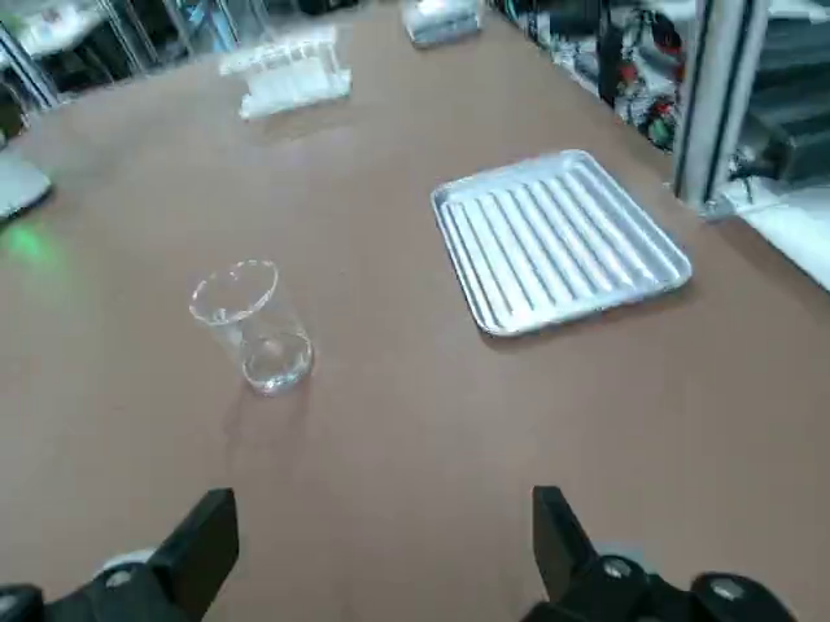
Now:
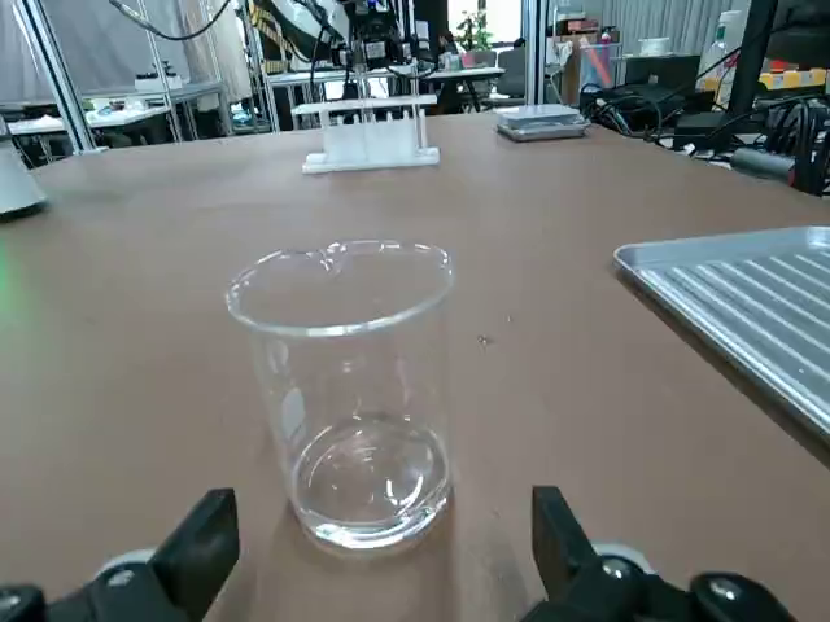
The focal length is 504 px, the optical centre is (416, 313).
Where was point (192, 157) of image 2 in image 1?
[149, 103]
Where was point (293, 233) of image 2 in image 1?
[239, 193]
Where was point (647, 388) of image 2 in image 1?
[417, 291]
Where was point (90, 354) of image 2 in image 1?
[135, 311]
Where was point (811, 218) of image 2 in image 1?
[586, 132]
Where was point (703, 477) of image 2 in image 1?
[420, 336]
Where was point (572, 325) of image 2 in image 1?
[395, 254]
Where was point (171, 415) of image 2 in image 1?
[187, 340]
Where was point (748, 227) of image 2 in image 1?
[540, 148]
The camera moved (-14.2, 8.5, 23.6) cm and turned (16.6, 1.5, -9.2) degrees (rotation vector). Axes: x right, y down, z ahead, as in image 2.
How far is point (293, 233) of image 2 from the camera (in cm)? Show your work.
In image 1: (239, 193)
Lens distortion: small
Without the rotation = (239, 193) rotated by (-16.6, -1.5, 9.2) degrees = (240, 313)
Shift in y = 313 - 233 = 80 px
Pixels from centre = 313 - 313 = 0 px
Depth = (focal length * move down - pixels from centre * move ahead) / shift = (504 * 8.5 - 0 * 23.6) / 80 = (4284 - 0) / 80 = 4284 / 80 = 53.5 cm
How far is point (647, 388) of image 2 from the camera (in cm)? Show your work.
In image 1: (417, 291)
Lens distortion: small
Without the rotation = (417, 291) rotated by (-16.6, -1.5, 9.2) degrees = (395, 438)
Shift in x = 395 - 647 = -252 px
Pixels from centre = 395 - 416 = -21 px
Depth = (focal length * move right - pixels from centre * move ahead) / shift = (504 * (-14.2) - (-21) * 23.6) / (-252) = (-7156.8 - (-495.6)) / (-252) = -6661.2 / (-252) = 26.4 cm
